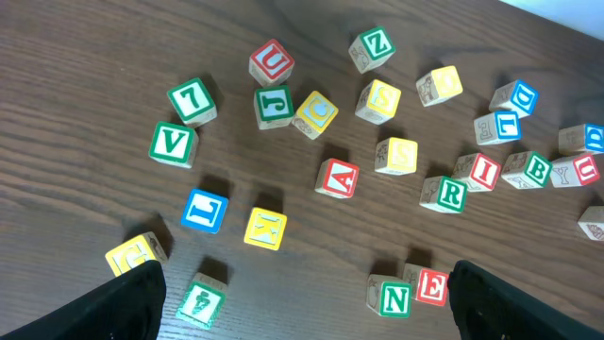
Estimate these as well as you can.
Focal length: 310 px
Question: How far back from the lens is the surface at <293, 280>?
Answer: It's about 11.3 in away.

Question: What depth would a depth sensor at the camera report for the surface at <457, 284>?
Answer: Roughly 3.6 in from the viewpoint.

Question: Guess how far the surface at <105, 90> is from the lens.
Answer: Somewhere near 10.7 in.

Question: Looking at this photo, what's the depth of the surface at <394, 27>?
Answer: I'd say 13.4 in.

